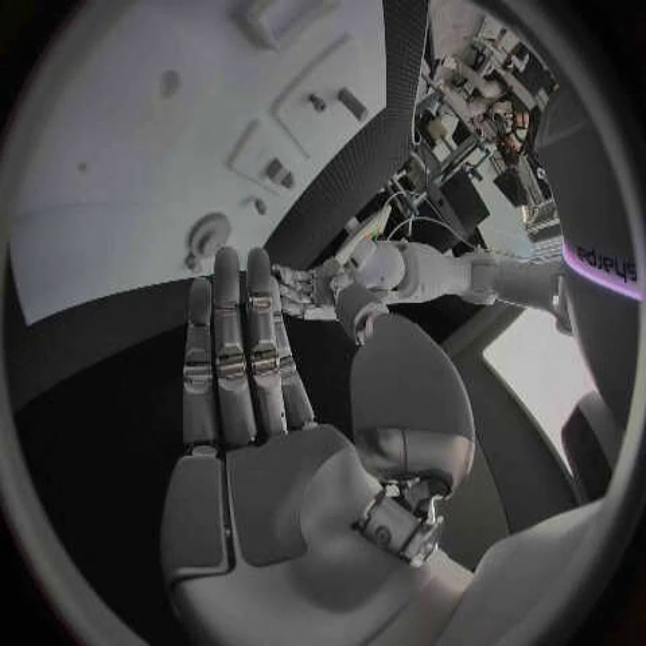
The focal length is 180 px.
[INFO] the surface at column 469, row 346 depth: 1.81 metres
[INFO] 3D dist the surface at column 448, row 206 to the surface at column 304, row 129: 1.17 metres
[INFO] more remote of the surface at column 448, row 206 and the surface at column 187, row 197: the surface at column 448, row 206
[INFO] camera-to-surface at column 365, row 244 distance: 0.30 metres
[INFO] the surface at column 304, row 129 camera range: 0.17 metres
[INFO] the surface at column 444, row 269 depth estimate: 0.33 metres
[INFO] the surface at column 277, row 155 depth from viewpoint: 0.18 metres
